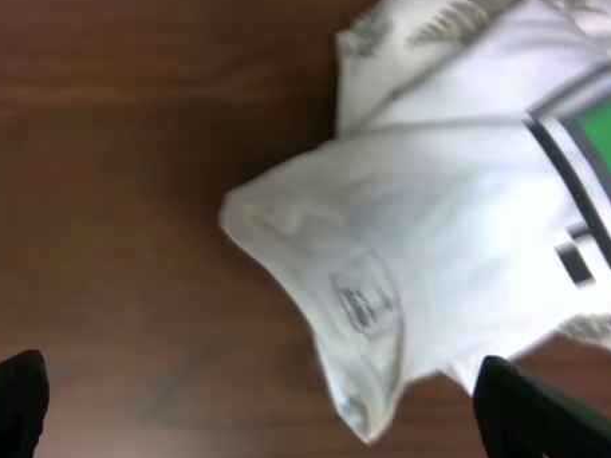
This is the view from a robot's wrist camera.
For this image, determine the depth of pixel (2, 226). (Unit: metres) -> 0.271 metres.
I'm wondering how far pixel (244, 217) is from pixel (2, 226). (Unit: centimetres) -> 16.4 centimetres.
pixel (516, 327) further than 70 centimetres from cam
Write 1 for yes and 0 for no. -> 0
